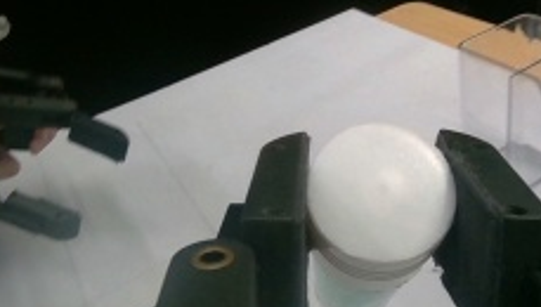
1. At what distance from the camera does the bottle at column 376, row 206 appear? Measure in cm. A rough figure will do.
9cm
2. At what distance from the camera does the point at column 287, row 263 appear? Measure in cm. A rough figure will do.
7cm
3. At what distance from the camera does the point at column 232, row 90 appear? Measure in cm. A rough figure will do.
53cm
